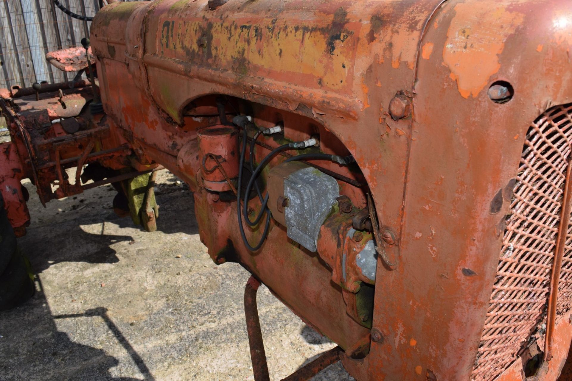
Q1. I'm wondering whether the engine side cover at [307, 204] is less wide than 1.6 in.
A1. No.

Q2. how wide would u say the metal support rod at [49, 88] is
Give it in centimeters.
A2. 3.5 cm.

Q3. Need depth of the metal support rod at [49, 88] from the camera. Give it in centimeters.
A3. 273.4 cm.

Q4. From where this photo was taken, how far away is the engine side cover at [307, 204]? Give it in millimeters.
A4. 1258 mm.

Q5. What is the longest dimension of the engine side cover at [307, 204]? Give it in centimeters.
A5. 14.6 cm.

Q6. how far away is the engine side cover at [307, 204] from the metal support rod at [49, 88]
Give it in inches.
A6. 72.3 in.

